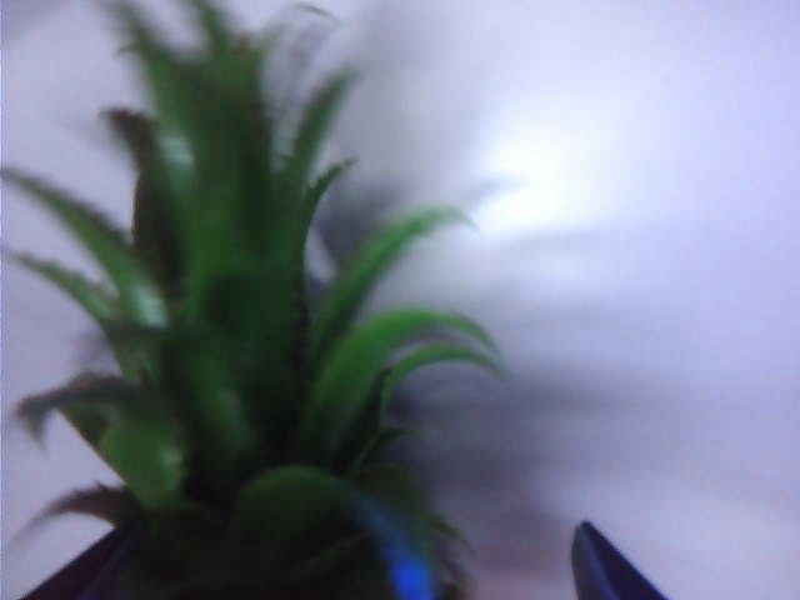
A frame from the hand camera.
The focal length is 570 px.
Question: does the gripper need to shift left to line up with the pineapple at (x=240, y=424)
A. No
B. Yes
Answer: B. Yes

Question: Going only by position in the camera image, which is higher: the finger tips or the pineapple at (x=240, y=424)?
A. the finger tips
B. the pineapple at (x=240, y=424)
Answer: B. the pineapple at (x=240, y=424)

